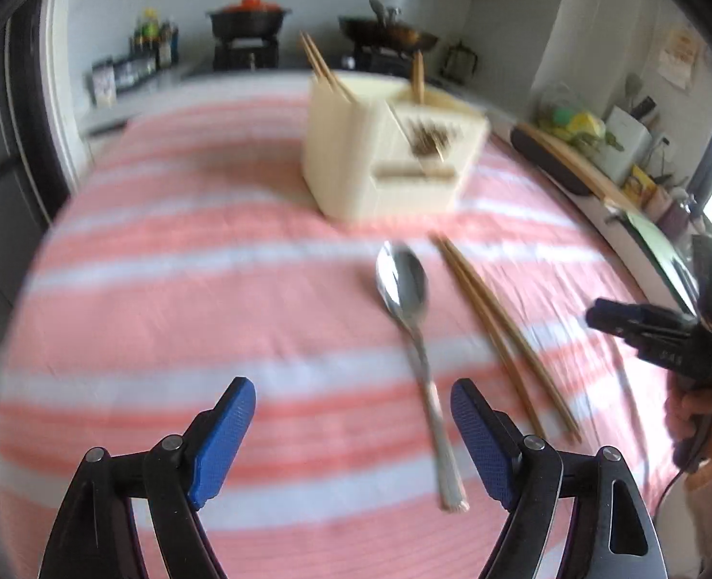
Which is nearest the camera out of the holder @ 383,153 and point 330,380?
point 330,380
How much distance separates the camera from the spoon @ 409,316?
225 millimetres
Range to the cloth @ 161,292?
200 millimetres
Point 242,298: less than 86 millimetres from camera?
no
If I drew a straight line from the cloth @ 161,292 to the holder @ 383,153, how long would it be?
213 millimetres
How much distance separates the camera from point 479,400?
91 millimetres
